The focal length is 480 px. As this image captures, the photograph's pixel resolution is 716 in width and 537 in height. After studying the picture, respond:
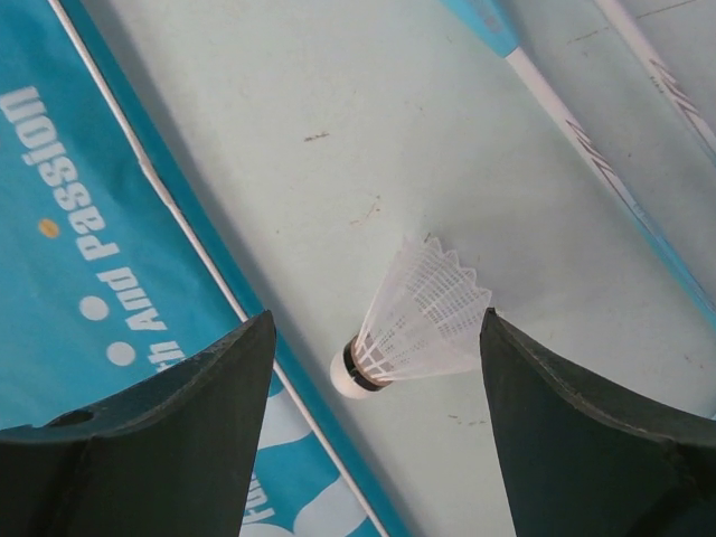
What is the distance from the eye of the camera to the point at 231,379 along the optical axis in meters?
0.11

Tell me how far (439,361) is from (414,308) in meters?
0.03

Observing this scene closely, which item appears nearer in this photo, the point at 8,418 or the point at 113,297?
the point at 113,297

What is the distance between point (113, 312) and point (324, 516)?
0.490 feet

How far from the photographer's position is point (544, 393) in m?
0.09

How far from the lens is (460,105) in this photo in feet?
0.65

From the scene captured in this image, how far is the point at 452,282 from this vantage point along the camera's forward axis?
223mm

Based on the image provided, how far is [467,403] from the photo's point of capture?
247 millimetres

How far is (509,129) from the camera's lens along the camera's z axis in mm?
201

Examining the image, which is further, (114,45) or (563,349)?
(563,349)

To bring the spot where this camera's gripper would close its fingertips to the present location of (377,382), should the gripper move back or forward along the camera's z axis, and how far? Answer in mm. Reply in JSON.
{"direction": "forward", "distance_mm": 73}

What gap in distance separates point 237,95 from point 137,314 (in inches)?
4.12

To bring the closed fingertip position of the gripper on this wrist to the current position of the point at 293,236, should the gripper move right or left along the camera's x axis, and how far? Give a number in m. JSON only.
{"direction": "left", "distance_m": 0.035}

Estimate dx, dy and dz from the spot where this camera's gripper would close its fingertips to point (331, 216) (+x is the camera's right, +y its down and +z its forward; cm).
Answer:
(-1.7, -4.0, 6.8)

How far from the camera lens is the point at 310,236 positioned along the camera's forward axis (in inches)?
8.68

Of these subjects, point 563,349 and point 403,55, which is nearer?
point 403,55

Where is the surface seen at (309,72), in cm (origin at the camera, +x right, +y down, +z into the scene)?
(-2.0, -8.0, 19.7)

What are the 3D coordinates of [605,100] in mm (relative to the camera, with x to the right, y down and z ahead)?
(104, -70, 196)

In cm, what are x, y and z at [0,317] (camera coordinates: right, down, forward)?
(-15.8, 2.2, 22.0)

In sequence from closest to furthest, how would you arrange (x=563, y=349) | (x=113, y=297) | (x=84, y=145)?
(x=84, y=145) → (x=113, y=297) → (x=563, y=349)

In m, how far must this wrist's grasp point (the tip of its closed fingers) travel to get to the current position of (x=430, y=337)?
0.08

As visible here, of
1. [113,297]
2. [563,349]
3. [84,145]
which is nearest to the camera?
[84,145]

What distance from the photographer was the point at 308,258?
224 mm

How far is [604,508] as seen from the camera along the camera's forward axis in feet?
0.22

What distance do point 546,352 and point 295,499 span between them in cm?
19.2

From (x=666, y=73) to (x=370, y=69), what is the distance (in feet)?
0.39

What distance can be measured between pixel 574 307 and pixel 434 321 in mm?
69
